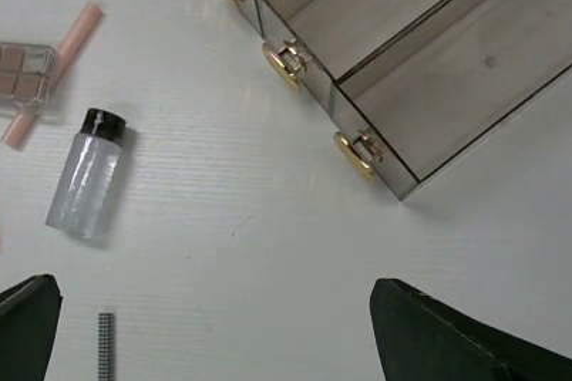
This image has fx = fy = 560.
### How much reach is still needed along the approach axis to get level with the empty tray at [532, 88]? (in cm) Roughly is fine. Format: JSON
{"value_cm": 23}

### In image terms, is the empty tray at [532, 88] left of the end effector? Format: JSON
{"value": false}

